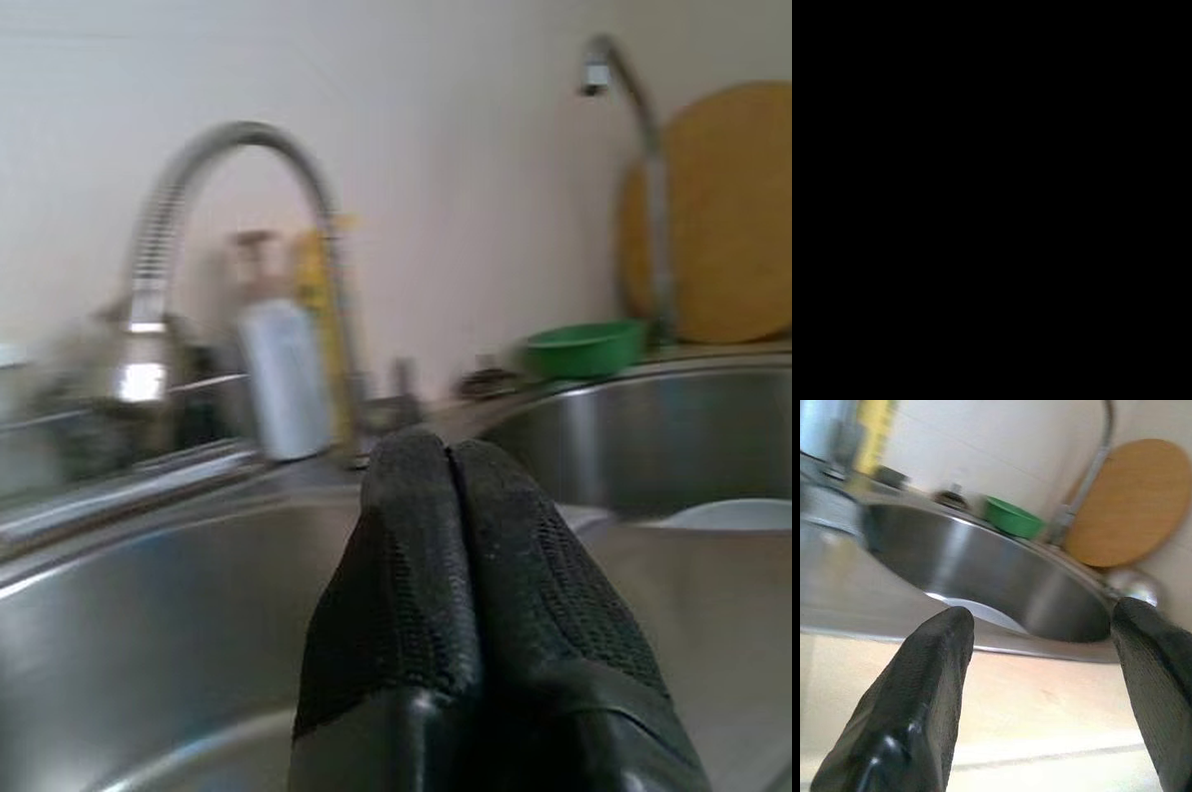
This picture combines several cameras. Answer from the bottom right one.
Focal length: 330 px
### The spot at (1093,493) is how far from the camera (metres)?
0.713 m

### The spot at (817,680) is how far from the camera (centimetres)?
13.6 cm

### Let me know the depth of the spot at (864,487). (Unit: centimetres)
50.0 cm

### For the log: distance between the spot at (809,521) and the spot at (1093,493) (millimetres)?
585 mm

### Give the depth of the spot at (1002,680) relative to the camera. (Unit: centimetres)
18.8 cm

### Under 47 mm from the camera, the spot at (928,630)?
no

